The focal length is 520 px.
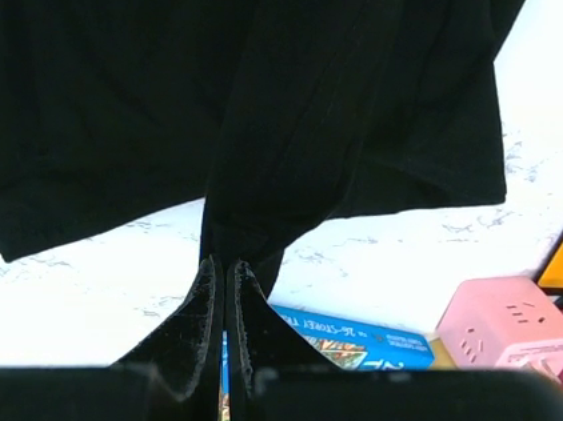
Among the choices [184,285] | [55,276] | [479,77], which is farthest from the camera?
[184,285]

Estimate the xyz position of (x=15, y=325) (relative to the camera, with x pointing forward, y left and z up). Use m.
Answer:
(0.304, 0.162, -0.071)

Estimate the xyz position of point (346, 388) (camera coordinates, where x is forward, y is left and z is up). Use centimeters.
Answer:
(3.4, -0.4, -1.1)

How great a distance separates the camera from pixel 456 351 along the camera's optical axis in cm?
39.6

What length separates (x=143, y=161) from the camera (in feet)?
0.784

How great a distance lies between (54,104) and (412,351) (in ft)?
1.017

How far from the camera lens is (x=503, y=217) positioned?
350 mm

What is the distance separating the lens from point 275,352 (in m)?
0.085

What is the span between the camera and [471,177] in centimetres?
27.4

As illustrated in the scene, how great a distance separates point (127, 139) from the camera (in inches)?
9.09

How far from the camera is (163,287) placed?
0.314 meters

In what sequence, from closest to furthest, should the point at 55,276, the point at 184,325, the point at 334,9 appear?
the point at 184,325 < the point at 334,9 < the point at 55,276

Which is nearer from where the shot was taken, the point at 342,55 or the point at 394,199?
the point at 342,55

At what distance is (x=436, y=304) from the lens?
15.69 inches

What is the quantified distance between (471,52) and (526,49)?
4.3 centimetres

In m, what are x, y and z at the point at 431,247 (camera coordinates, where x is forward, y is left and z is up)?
(0.352, -0.097, -0.024)

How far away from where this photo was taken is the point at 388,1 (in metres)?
0.200

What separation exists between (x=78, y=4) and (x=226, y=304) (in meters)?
0.143

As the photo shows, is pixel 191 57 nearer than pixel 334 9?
No

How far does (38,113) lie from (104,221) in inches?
2.15

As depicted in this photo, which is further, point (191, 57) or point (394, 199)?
point (394, 199)

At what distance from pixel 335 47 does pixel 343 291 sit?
0.663 ft

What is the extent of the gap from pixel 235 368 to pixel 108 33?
0.166m
